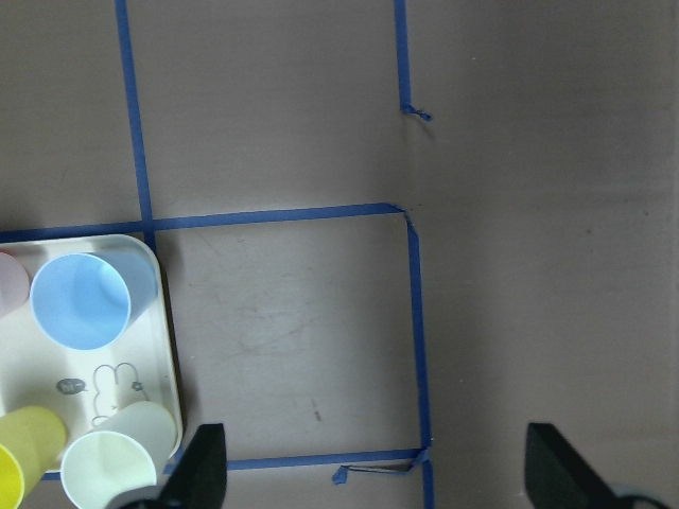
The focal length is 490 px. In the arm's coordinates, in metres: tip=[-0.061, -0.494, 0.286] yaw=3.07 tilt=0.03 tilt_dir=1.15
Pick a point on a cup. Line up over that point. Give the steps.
Cup: at (32, 429)
Where the gripper would land: (359, 277)
Error right in the picture ≈ -0.291 m
Error up in the picture ≈ -0.128 m
Picture right, in the arm's axes = (cos(yaw), sin(yaw)) = (cos(3.07), sin(3.07)) = (-0.997, 0.072)
Picture up, in the arm's axes = (-sin(yaw), cos(yaw)) = (-0.072, -0.997)
Move = error right · picture right + error up · picture up = -0.291 · (-0.997, 0.072) + (-0.128) · (-0.072, -0.997) = (0.299, 0.107) m
New position = tip + move = (-0.061, -0.494) + (0.299, 0.107) = (0.238, -0.387) m
Length of the move = √(0.299² + 0.107²) = 0.318 m
Lined up before moving (within 0.02 m)? 0.318 ≥ 0.02, so no
